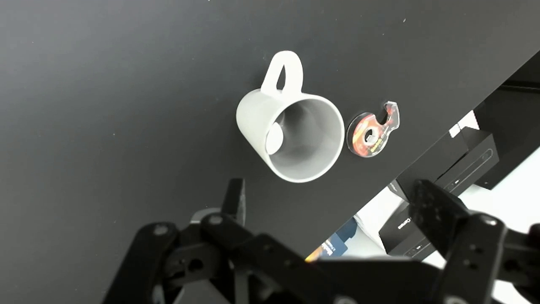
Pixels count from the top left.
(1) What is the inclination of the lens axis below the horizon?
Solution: 62°
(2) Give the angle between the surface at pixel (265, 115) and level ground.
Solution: 86°
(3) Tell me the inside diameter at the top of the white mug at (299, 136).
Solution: 7.9 cm
